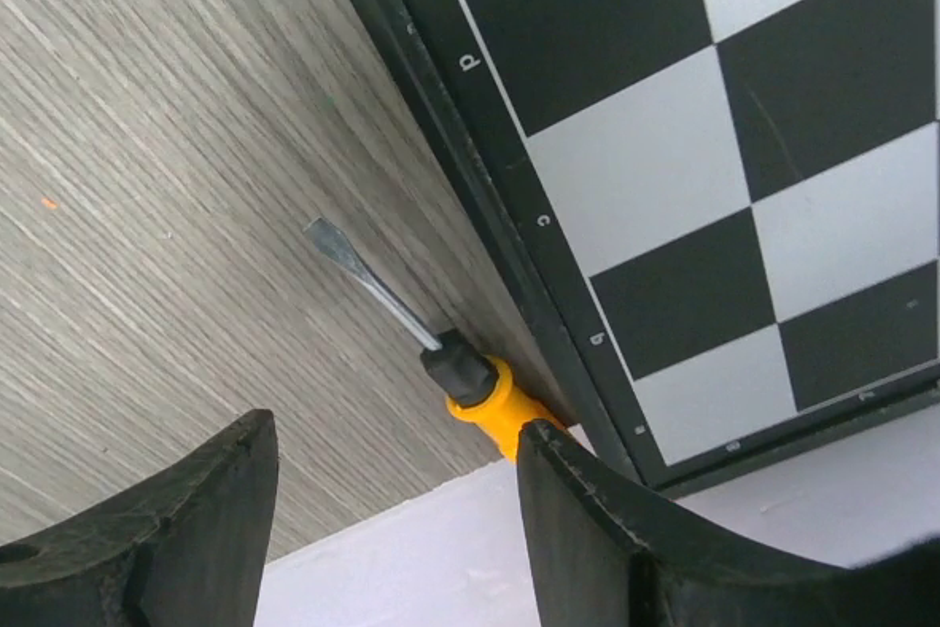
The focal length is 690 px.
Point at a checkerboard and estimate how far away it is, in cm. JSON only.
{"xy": [802, 121], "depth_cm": 12.6}
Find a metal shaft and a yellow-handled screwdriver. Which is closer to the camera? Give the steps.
Metal shaft: pixel (330, 237), depth ~ 15.4 cm
Yellow-handled screwdriver: pixel (489, 403), depth ~ 17.4 cm
Comparison: 15.4 < 17.4
Closer: metal shaft
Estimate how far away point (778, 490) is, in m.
0.201
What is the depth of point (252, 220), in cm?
15.4
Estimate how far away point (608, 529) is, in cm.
8.5
